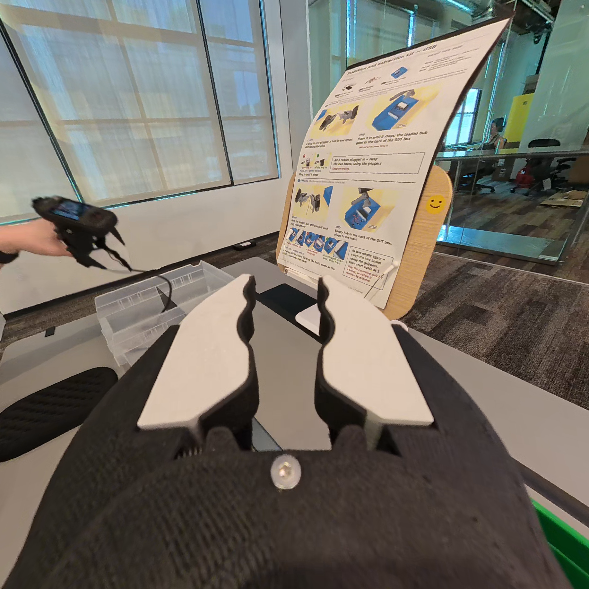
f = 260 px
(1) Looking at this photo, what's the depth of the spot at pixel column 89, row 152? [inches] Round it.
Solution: It's about 88 inches away.
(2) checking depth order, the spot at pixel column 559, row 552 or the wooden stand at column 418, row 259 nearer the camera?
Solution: The spot at pixel column 559, row 552 is the nearer one.
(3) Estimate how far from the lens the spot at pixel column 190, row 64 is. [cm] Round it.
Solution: Depth: 251 centimetres.
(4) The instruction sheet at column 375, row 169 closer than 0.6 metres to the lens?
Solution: Yep
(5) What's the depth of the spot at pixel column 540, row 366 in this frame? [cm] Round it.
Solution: About 135 centimetres from the camera.
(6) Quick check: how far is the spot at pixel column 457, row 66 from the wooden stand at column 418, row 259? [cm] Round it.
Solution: Approximately 27 centimetres.
